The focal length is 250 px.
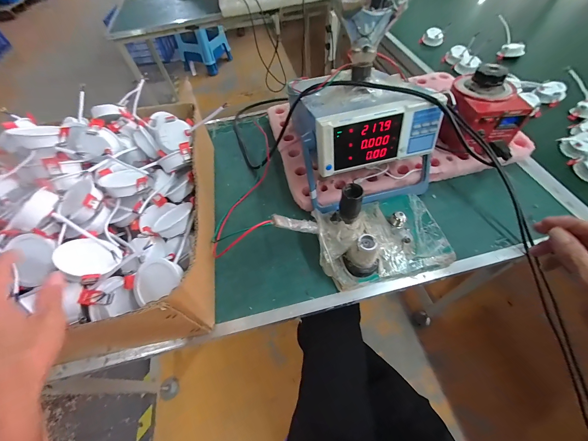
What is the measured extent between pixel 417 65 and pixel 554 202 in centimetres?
61.4

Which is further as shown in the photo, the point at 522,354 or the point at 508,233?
the point at 522,354

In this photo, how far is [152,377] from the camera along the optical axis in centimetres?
94.1

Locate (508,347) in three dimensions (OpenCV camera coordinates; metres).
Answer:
(0.958, 0.567, 1.103)

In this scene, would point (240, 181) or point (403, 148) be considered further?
point (240, 181)

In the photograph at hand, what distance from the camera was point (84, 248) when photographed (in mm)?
344

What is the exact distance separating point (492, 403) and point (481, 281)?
0.613 m

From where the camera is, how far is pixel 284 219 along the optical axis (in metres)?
0.392

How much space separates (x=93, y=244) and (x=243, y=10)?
1.317 metres

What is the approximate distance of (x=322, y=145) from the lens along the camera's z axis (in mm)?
402

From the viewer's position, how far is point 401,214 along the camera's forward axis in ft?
1.491

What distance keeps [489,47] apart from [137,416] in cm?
187.9

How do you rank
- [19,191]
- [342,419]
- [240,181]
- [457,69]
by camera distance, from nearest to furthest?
[19,191]
[342,419]
[240,181]
[457,69]

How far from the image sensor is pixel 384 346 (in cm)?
104.8

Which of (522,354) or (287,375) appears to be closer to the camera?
(287,375)

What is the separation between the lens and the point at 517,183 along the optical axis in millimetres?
522

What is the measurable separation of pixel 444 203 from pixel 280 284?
372 millimetres

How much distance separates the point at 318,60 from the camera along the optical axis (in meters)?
1.960

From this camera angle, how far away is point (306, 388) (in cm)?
49.6

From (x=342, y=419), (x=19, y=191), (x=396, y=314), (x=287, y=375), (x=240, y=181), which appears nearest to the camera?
(x=19, y=191)

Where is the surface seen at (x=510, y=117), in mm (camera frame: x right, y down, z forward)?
(417, -198, 476)

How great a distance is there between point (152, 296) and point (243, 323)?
14.8 cm

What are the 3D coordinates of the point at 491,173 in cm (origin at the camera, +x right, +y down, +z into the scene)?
(41.4, -9.9, 51.9)
